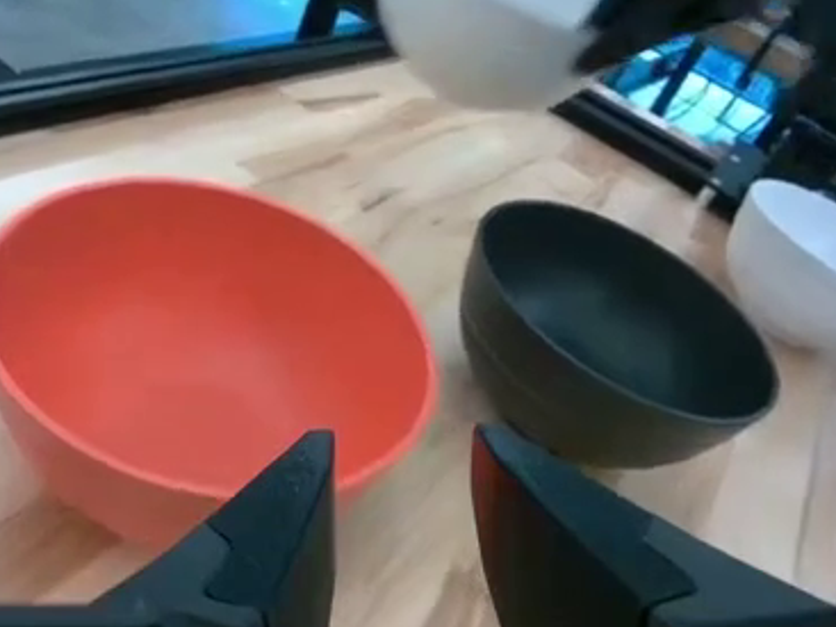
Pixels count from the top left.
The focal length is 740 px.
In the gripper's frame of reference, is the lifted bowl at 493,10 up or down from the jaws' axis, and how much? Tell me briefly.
You'd move 8.0 centimetres up.
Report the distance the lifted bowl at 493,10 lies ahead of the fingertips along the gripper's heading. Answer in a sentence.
Projected onto the approach axis, the distance from the fingertips to the lifted bowl at 493,10 comes to 28.3 centimetres.
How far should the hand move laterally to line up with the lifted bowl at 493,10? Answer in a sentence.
Measured sideways from the fingers, the position of the lifted bowl at 493,10 is 6.5 centimetres to the right.
